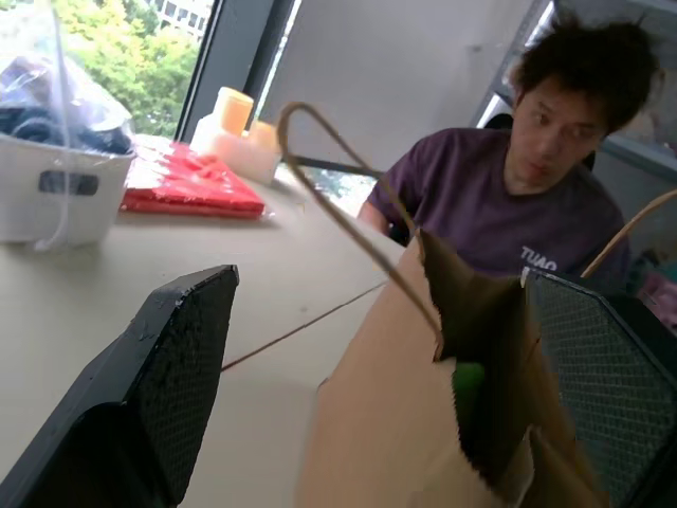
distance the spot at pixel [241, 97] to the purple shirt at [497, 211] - 56 cm.
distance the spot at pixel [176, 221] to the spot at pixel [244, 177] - 26 cm.
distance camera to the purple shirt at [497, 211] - 88 cm.
